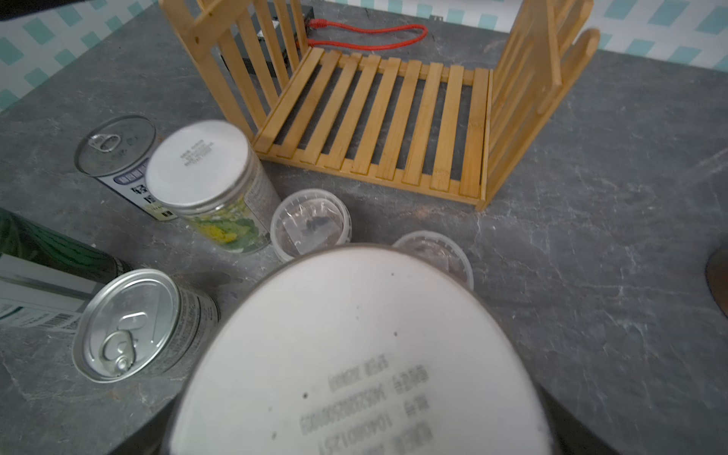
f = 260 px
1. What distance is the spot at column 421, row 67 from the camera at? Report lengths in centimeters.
around 38.4 cm
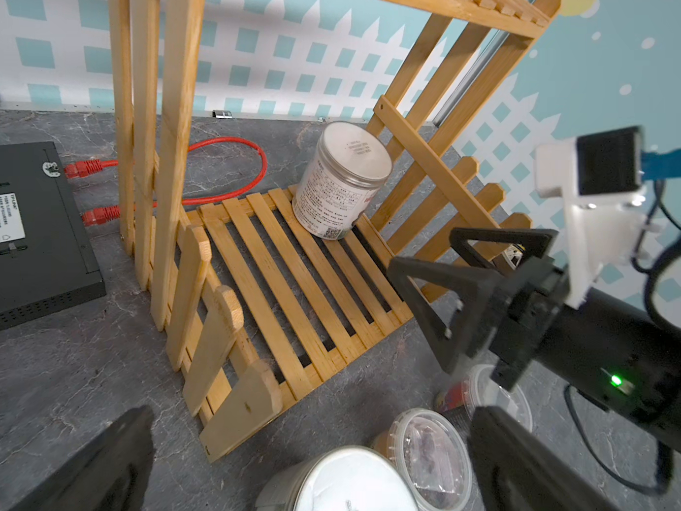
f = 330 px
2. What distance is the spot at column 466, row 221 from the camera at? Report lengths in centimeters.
around 36.7 cm
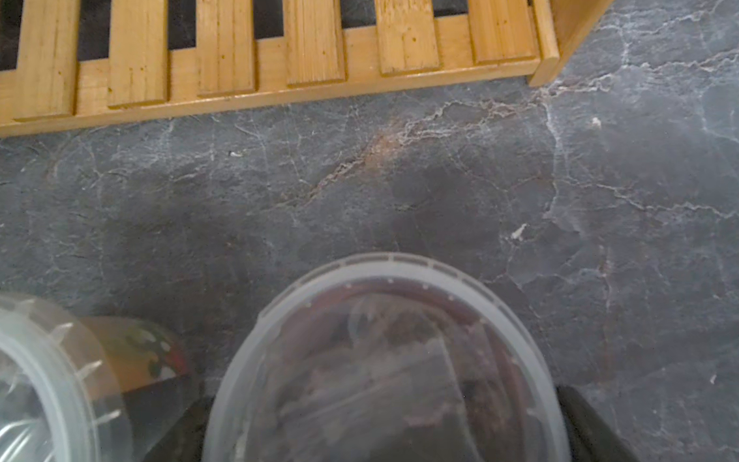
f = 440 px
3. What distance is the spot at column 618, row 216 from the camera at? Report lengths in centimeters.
around 15.2 cm
